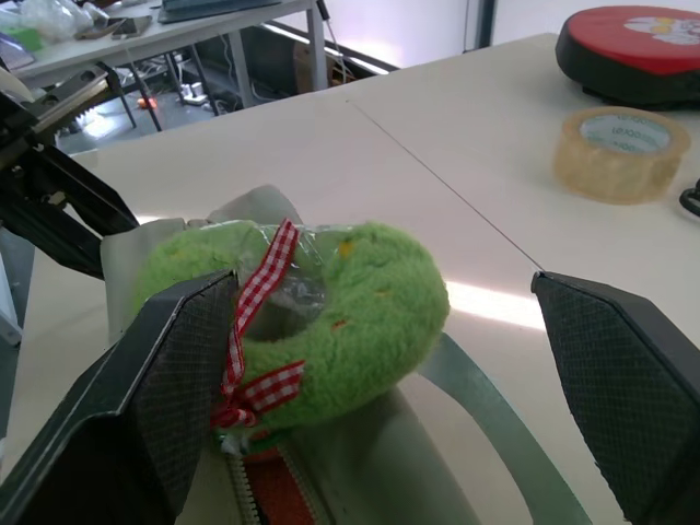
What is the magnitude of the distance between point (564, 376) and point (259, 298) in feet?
0.26

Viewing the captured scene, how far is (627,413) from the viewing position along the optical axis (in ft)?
0.23

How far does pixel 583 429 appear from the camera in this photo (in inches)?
3.21

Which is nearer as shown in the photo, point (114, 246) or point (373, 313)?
point (373, 313)

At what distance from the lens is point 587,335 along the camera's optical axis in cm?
8.0

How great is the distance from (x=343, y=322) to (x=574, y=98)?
0.57m

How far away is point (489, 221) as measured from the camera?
1.271 ft

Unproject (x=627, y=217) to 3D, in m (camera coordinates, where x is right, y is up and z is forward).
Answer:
(0.245, 0.039, 0.370)

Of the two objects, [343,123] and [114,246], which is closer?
[114,246]

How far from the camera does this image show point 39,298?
37.0cm

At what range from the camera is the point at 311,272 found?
0.431 feet

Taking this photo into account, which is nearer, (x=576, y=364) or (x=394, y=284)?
(x=576, y=364)

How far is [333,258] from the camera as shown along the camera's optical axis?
0.429 ft

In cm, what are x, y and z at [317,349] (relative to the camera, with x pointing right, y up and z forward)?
(-0.7, -2.2, 11.1)

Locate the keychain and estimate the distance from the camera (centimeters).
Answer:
[339, 317], 11.7 centimeters

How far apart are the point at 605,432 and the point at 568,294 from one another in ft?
0.09

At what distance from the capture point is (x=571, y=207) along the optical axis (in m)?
0.39

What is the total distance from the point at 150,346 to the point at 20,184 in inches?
6.33
